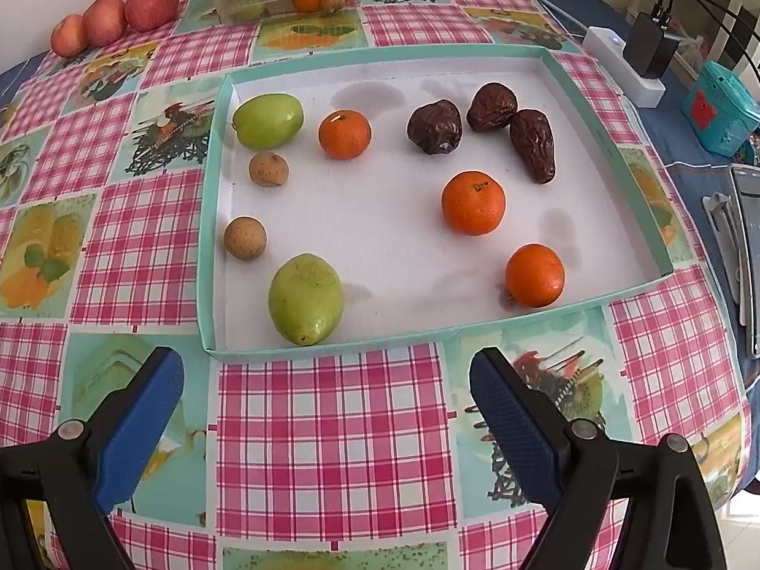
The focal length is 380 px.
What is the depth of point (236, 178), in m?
0.26
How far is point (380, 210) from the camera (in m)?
0.23
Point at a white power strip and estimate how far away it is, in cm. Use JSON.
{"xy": [603, 43], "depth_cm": 29.0}
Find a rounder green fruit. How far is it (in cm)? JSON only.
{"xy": [265, 120], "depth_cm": 24.3}
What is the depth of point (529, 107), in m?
0.27
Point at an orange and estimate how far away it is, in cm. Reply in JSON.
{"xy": [473, 200], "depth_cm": 19.7}
